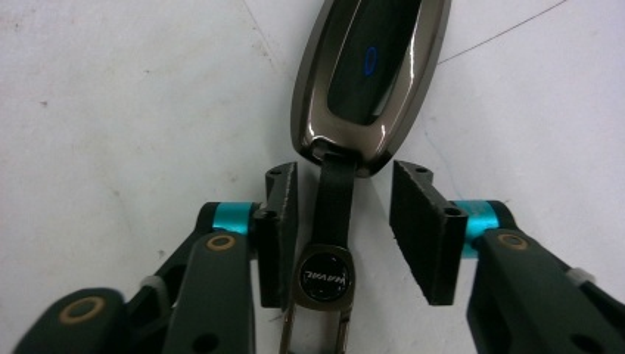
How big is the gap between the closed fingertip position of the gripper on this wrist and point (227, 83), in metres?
0.06

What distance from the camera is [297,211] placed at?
9.2 centimetres

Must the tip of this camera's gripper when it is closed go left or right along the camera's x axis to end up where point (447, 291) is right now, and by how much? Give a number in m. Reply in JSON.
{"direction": "right", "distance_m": 0.021}

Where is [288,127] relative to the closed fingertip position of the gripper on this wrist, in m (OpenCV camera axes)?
(-0.017, -0.024, 0.000)

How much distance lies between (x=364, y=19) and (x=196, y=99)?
0.06m

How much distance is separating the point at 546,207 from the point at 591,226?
0.055 feet

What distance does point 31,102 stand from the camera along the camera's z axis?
0.371 ft

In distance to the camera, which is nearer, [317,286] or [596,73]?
[317,286]

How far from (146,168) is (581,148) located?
15.3 centimetres

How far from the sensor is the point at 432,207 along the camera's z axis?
0.07m

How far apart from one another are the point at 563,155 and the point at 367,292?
84 mm

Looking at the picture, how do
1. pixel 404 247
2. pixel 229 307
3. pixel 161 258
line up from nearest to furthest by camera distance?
1. pixel 229 307
2. pixel 404 247
3. pixel 161 258

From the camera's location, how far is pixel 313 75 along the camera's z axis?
0.329ft

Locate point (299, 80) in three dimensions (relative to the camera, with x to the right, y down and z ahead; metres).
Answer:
(-0.004, -0.031, 0.104)

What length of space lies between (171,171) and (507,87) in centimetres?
12.3

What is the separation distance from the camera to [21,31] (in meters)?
0.12

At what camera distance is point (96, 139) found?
0.11 m

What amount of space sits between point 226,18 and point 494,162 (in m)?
0.11

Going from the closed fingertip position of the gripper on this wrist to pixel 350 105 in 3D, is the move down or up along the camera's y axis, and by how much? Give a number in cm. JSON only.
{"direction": "up", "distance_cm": 2.9}

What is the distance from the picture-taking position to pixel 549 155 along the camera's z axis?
0.11 meters

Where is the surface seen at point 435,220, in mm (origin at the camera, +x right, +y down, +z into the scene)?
(26, 9, 68)

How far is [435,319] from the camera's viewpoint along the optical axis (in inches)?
4.23

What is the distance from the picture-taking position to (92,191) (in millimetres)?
110

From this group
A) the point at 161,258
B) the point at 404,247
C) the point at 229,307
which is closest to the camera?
the point at 229,307

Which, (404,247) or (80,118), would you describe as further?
(80,118)

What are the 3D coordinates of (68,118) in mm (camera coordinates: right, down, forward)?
(-86, -20, 113)

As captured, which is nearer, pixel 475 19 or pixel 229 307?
pixel 229 307
